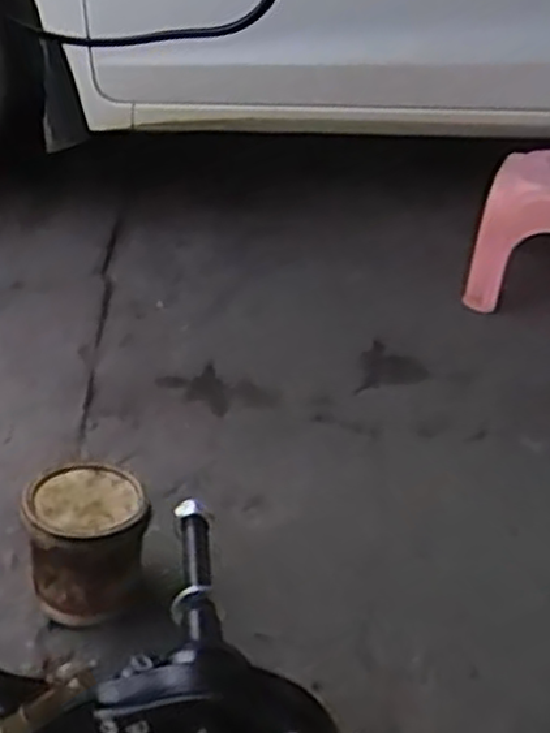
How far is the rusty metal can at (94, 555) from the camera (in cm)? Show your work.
Endpoints: (84, 463), (84, 628)
Actual size: about 16.5 cm
Size in the image = 628 - 463 = 165 px
Focal length: about 940 px
Depth = focal length * actual size / size in the image = 940 * 16.5 / 165 = 94.0 cm
